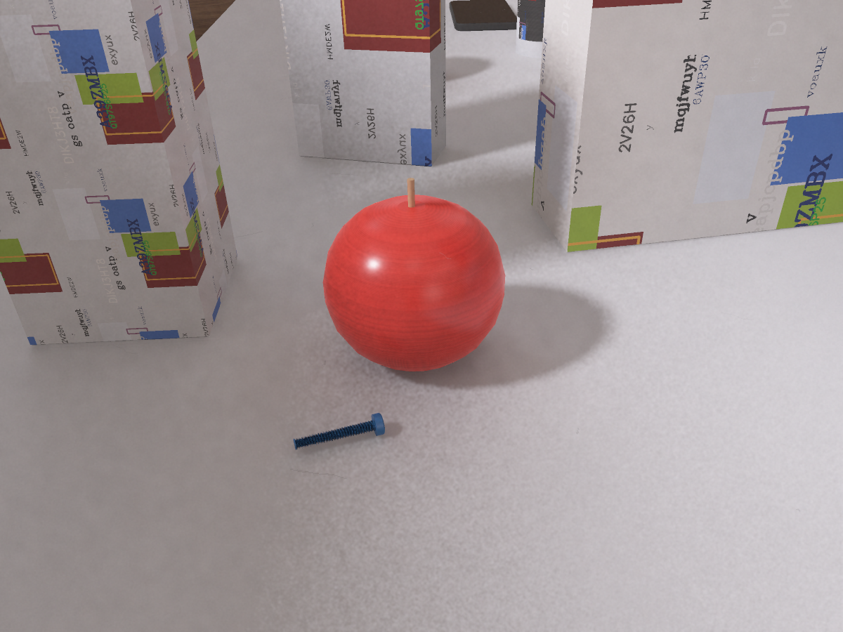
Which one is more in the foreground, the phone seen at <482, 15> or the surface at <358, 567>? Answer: The surface at <358, 567>
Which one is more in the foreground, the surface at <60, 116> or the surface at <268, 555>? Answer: The surface at <268, 555>
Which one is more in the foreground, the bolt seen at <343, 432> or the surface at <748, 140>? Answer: The bolt seen at <343, 432>
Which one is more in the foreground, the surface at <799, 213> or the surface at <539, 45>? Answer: The surface at <799, 213>
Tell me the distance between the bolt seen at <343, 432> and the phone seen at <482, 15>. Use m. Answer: Roughly 0.714 metres
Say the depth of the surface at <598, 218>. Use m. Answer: Roughly 0.340 metres
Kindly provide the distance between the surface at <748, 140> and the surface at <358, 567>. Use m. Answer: Roughly 0.268 metres
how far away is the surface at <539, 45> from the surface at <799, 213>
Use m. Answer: Roughly 0.386 metres
